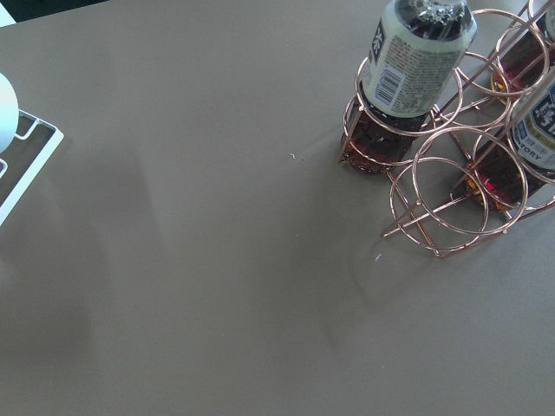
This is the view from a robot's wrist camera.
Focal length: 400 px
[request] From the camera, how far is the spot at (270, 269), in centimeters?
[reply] About 38.9 centimeters
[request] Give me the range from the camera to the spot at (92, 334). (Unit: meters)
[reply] About 0.367 meters
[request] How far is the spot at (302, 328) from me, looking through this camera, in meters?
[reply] About 0.373 meters
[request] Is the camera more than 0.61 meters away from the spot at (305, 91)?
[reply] No
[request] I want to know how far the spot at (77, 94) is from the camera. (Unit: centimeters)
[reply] About 44.4 centimeters
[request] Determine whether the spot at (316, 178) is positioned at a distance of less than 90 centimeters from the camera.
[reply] Yes
